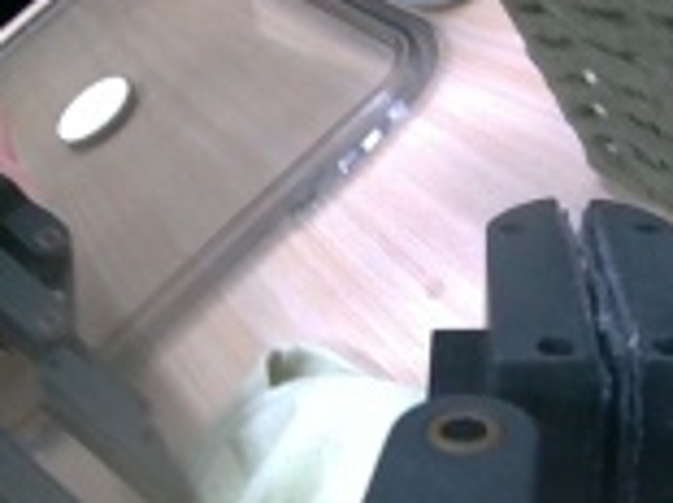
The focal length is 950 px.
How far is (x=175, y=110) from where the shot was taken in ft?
1.258

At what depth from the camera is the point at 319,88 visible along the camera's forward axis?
13.12 inches

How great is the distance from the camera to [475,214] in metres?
0.252

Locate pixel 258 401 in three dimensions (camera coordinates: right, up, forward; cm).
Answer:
(-1.8, -3.6, 23.5)

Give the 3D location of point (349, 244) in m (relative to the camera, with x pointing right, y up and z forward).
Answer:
(0.005, 0.002, 0.274)

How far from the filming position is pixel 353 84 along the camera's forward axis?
0.323 meters

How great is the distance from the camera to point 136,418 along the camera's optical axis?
227 mm

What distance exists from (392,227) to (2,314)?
3.99 inches

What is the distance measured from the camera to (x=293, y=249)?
0.948 feet

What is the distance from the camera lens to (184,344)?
290 millimetres

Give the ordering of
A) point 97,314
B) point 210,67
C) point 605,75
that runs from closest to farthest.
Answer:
point 605,75 < point 97,314 < point 210,67

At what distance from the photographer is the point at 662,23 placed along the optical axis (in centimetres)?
15.7

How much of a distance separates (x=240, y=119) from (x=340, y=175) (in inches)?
2.68

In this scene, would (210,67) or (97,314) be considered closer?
(97,314)

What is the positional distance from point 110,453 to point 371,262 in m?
0.085

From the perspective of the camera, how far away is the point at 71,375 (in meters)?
0.227

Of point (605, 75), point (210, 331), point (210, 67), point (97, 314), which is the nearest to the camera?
point (605, 75)

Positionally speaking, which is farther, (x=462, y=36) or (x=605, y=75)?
(x=462, y=36)

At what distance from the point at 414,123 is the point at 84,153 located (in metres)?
0.168

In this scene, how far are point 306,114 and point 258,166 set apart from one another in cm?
2.4

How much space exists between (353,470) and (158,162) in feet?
0.625

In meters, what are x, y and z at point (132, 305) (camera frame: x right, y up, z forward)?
(-0.064, -0.017, 0.318)
